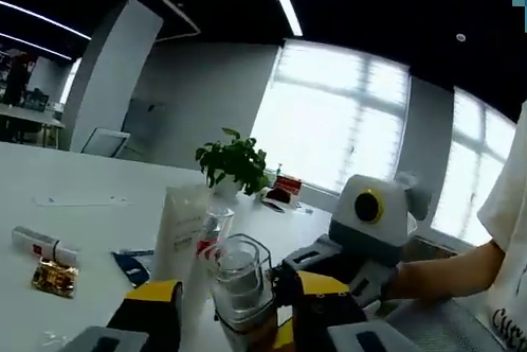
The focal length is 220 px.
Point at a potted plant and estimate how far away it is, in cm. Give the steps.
Location: (231, 161)
Endpoints: (215, 142), (256, 193)
Apparent size = √((256 - 215)² + (193 - 142)²) = 65 px
Actual size ≈ 33.1 cm
Distance from the camera = focal length · actual size / apparent size = 220 · 33.1 / 65 = 112.0 cm
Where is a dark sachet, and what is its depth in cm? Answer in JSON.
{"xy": [133, 264], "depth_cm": 31.9}
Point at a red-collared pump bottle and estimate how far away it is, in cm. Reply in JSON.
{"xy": [215, 232], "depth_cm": 22.1}
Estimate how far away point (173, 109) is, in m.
3.027
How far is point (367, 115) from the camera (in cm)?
209.9
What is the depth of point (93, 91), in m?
2.159
